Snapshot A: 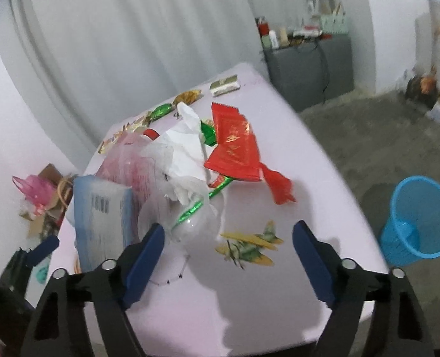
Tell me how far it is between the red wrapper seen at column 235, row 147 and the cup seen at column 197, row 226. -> 4.2 inches
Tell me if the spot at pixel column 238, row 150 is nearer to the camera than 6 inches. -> no
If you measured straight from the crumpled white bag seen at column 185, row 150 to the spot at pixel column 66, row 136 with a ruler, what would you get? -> 49.9 inches
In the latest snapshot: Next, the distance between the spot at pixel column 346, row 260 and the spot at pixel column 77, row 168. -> 56.1 inches
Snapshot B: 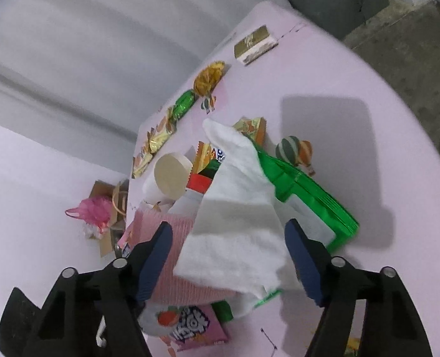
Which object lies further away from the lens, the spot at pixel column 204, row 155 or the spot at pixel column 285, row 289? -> the spot at pixel column 204, row 155
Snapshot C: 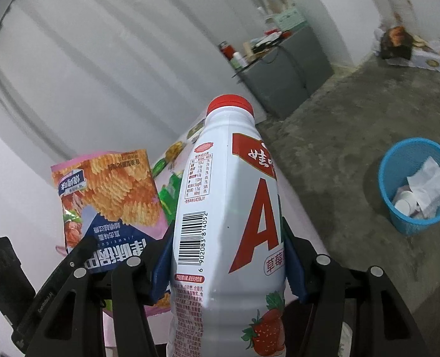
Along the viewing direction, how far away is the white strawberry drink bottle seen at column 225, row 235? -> 3.1 inches
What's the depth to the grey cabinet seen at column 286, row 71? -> 38.0 inches
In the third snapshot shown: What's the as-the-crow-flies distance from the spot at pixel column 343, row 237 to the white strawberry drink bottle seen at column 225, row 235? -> 26.2 inches
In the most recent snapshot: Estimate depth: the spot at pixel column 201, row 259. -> 3.0 inches
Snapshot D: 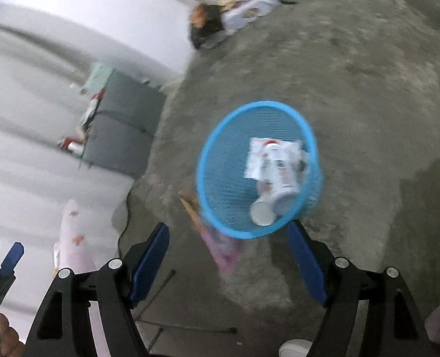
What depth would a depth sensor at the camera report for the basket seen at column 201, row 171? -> 16.2 inches
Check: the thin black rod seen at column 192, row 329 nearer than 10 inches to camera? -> no
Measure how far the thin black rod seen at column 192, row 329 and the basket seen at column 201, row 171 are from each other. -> 25.5 inches
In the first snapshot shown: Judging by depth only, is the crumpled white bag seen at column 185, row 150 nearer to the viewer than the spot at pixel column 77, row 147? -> yes
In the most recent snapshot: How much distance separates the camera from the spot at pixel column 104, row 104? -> 35.0 inches
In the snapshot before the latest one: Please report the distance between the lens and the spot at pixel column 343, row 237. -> 22.0 inches
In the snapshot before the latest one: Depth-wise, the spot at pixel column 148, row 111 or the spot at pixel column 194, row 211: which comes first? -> the spot at pixel column 194, row 211
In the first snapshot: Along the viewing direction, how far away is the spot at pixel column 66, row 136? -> 39.0 inches
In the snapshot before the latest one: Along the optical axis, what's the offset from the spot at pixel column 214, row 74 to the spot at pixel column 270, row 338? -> -39.1 inches
